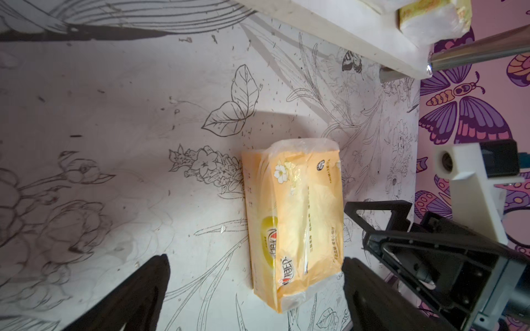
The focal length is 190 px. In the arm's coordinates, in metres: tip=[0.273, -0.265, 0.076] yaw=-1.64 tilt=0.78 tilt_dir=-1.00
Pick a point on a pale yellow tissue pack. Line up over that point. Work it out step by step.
Pale yellow tissue pack: pixel (293, 184)
Spot straight below the gripper: (206, 229)
Offset right in the image ≈ 0.054 m
Offset up in the image ≈ 0.032 m
Image right, in the arm's axes = (cos(yaw), sin(yaw)) = (cos(-1.64), sin(-1.64)) = (-0.069, -0.998)
Image up, in the arm's axes = (-sin(yaw), cos(yaw)) = (0.998, -0.069)
Move = offset right × image right + offset up × image up = 0.054 × (-0.069, -0.998) + 0.032 × (0.998, -0.069) = (0.028, -0.056) m
New position = tip + move = (0.273, -0.265) + (0.028, -0.056) = (0.301, -0.321) m
Length of the move = √(0.028² + (-0.056)²) = 0.063 m
Lined up already (within 0.02 m)? 0.063 ≥ 0.02, so no
